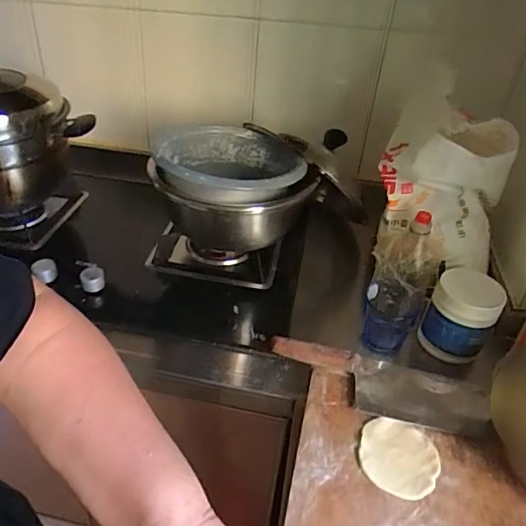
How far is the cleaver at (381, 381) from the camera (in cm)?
63.2
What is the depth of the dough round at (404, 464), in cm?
55.7
